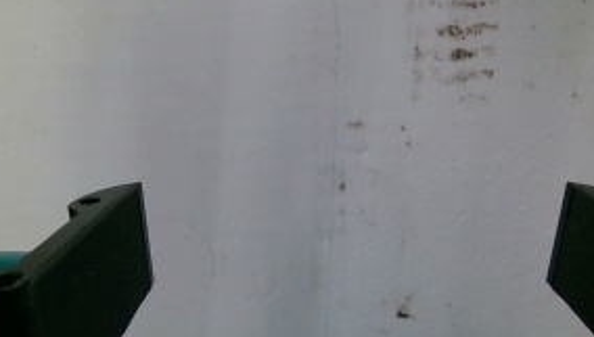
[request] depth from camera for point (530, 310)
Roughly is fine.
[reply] About 23 centimeters.
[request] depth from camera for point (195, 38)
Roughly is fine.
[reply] About 23 centimeters.
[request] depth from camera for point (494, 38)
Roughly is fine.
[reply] About 22 centimeters.
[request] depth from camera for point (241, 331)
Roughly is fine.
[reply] About 24 centimeters.
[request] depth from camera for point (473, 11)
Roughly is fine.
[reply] About 22 centimeters.
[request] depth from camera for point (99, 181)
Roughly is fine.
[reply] About 24 centimeters.
